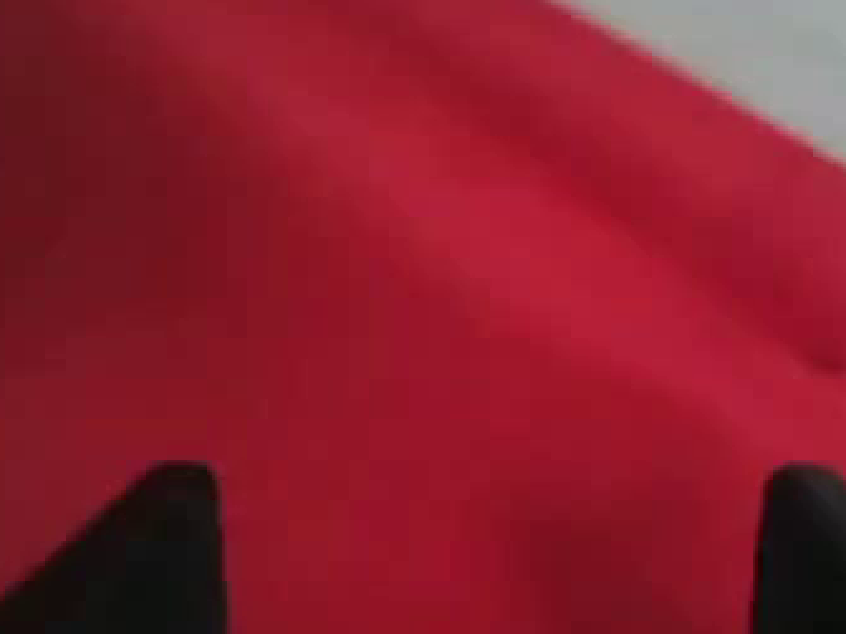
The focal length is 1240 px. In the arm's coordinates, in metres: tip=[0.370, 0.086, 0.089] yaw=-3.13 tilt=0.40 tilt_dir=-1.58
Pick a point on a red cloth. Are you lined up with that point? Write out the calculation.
Red cloth: at (112, 150)
Going straight down, the gripper lands at: (476, 428)
Gap right in the image ~ -0.064 m
Gap up in the image ~ 0.048 m
Image right, in the arm's axes = (cos(yaw), sin(yaw)) = (cos(-3.13), sin(-3.13)) = (-1.000, -0.012)
Image up, in the arm's axes = (-sin(yaw), cos(yaw)) = (0.012, -1.000)
Move = gap right * image right + gap up * image up = -0.064 * (-1.000, -0.012) + 0.048 * (0.012, -1.000) = (0.065, -0.047) m
New position = tip + move = (0.370, 0.086) + (0.065, -0.047) = (0.435, 0.039) m
Length of the move = sqrt(0.065**2 + (-0.047)**2) = 0.080 m
Lined up (within 0.02 m)? 0.080 >= 0.02, so no
